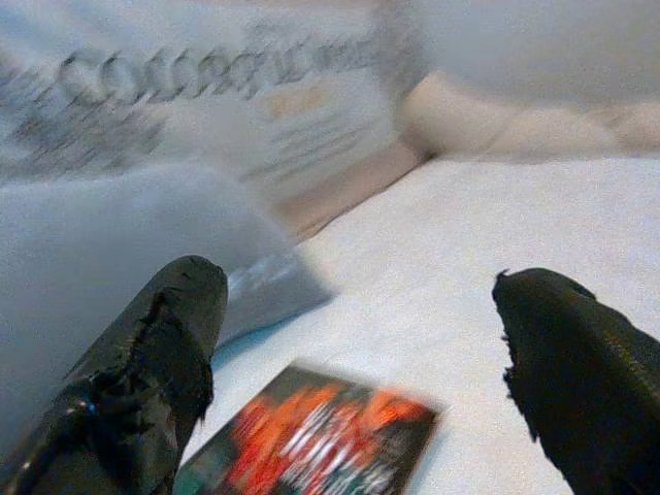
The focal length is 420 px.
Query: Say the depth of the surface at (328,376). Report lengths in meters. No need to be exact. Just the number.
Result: 0.34
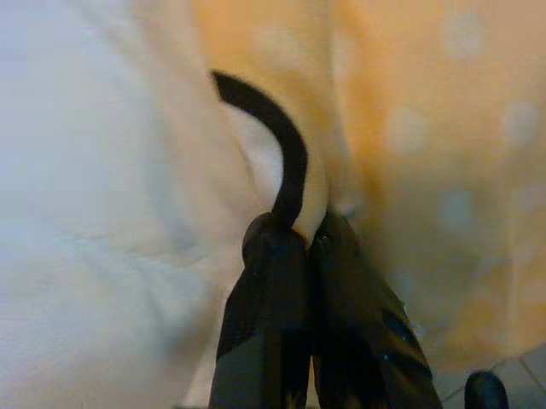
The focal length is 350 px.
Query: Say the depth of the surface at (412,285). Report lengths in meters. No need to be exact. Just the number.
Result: 0.10
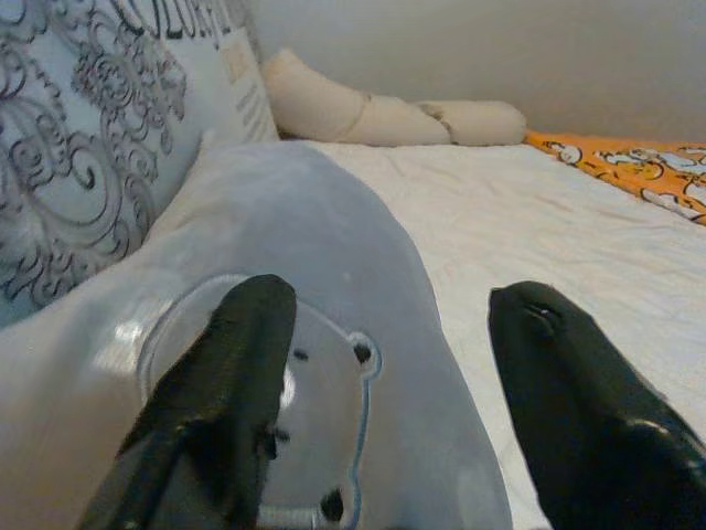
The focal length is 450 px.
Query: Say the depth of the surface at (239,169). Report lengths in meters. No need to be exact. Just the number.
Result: 0.28
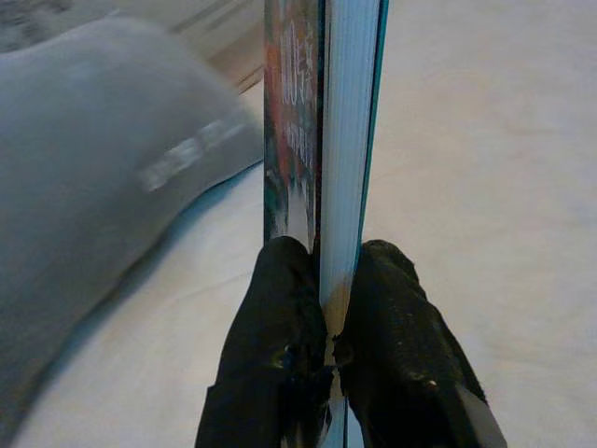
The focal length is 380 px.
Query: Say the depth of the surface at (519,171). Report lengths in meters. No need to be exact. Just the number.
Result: 0.37
